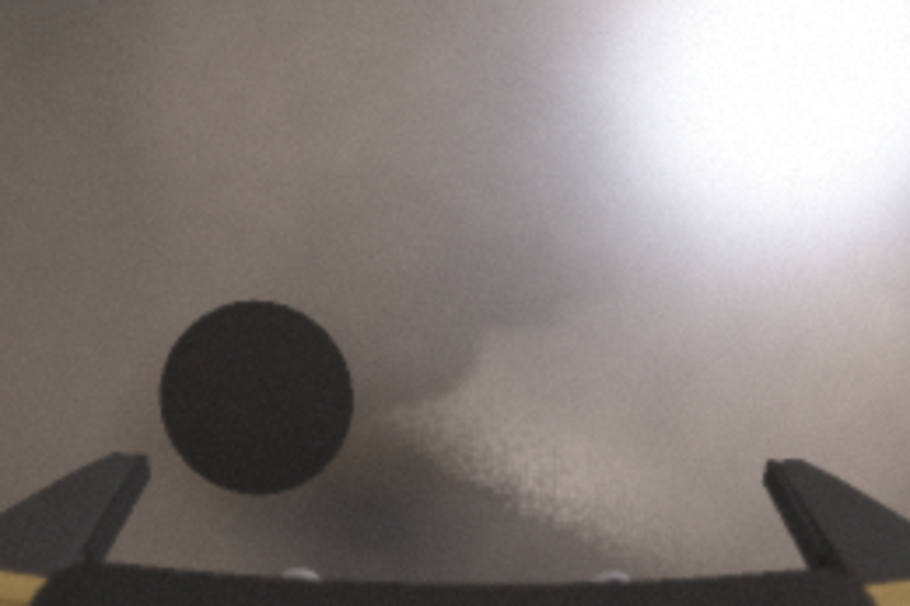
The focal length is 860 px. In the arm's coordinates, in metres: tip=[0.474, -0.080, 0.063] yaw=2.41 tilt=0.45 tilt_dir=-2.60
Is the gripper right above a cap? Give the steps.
Cap: at (257, 397)
Spot straight below the gripper: (411, 428)
Error right in the picture ≈ -0.039 m
Error up in the picture ≈ 0.009 m
Picture right, in the arm's axes = (cos(yaw), sin(yaw)) = (cos(2.41), sin(2.41)) = (-0.744, 0.668)
Picture up, in the arm's axes = (-sin(yaw), cos(yaw)) = (-0.668, -0.744)
Move = error right × picture right + error up × picture up = -0.039 × (-0.744, 0.668) + 0.009 × (-0.668, -0.744) = (0.023, -0.033) m
New position = tip + move = (0.474, -0.080) + (0.023, -0.033) = (0.497, -0.113) m
Length of the move = √(0.023² + (-0.033)²) = 0.040 m
Lined up (within 0.02 m)? 0.040 ≥ 0.02, so no
